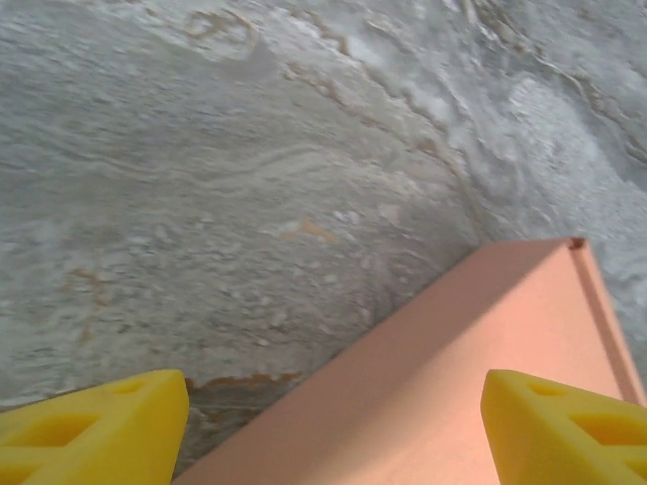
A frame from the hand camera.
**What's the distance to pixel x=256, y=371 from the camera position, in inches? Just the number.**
5.0

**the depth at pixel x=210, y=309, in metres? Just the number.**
0.122

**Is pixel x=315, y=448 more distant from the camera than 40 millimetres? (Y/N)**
Y.

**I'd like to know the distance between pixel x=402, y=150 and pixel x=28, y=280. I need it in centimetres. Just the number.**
12.9

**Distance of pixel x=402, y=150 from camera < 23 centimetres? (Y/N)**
Y.

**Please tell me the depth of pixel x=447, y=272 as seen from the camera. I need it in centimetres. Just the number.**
16.4

